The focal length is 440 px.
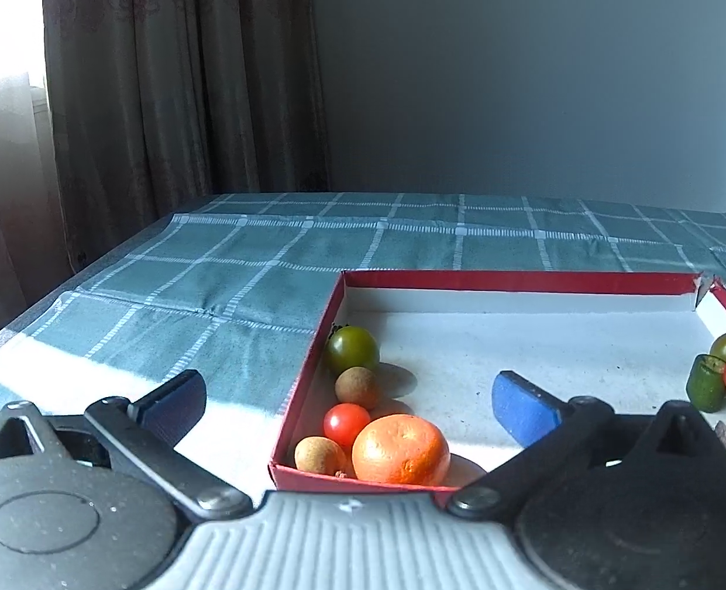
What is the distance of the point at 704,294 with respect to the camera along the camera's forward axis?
29.0cm

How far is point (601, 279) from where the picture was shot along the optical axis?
0.307 meters

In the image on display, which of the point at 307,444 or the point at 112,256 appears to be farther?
the point at 112,256

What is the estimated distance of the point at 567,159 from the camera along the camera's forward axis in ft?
3.339

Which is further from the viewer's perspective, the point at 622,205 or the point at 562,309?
the point at 622,205

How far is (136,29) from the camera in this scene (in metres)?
0.646

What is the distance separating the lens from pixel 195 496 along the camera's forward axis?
0.207ft

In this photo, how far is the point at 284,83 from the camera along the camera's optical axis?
107.7 cm

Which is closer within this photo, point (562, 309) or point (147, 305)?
point (562, 309)

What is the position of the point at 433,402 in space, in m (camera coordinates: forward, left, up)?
(0.248, -0.041, -0.063)

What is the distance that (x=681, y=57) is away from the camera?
2.412 ft

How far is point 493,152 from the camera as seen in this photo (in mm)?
1102

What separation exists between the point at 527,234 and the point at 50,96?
749mm

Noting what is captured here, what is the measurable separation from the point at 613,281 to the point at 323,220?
33.1 centimetres

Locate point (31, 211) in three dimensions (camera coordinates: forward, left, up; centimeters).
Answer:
(61.1, 59.7, 14.1)

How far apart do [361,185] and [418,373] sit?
1.119 metres

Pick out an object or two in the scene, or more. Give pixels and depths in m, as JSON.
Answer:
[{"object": "orange mandarin", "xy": [399, 449], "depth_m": 0.181}]

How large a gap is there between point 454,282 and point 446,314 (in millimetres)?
25
